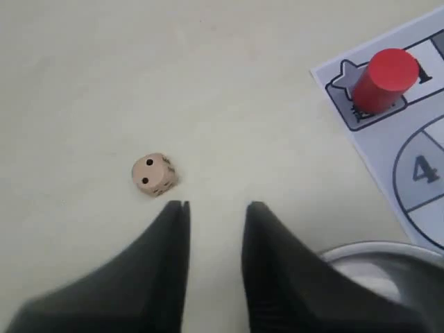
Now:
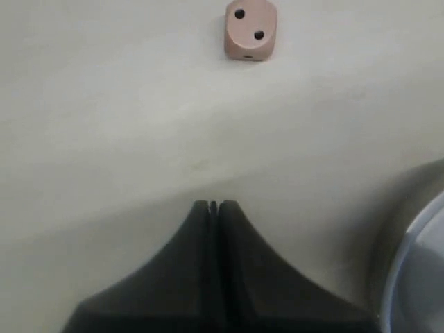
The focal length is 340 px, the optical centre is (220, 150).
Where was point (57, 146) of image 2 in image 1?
[31, 272]
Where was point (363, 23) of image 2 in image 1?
[238, 160]
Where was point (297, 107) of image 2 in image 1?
[199, 224]
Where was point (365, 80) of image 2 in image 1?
[245, 199]
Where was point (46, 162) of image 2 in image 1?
[23, 285]
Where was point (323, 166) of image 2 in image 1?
[223, 269]
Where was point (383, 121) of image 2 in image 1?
hidden
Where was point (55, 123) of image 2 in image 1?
[31, 255]
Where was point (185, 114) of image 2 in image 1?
[120, 238]
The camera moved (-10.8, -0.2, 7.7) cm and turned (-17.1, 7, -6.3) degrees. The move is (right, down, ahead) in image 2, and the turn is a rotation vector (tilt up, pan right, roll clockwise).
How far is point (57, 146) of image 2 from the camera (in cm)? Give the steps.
In image 1: (31, 272)
Lens distortion: small
Without the rotation = (31, 272) rotated by (17.1, -7, 6.3) degrees = (-23, 147)
Shift in x = -23 - 57 = -80 px
Pixels from centre = -23 - 220 = -243 px
Depth = (focal length × move right - pixels from centre × move ahead) / shift = (340 × (-10.8) - (-243) × 7.7) / (-80) = (-3672 - (-1871.1)) / (-80) = -1800.9 / (-80) = 22.5 cm
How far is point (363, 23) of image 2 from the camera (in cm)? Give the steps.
In image 1: (238, 160)
Lens distortion: small
Without the rotation = (238, 160) rotated by (17.1, -7, 6.3) degrees = (201, 56)
Shift in x = 201 - 363 = -162 px
Pixels from centre = 201 - 220 = -19 px
Depth = (focal length × move right - pixels from centre × move ahead) / shift = (340 × (-10.8) - (-19) × 7.7) / (-162) = (-3672 - (-146.3)) / (-162) = -3525.7 / (-162) = 21.8 cm
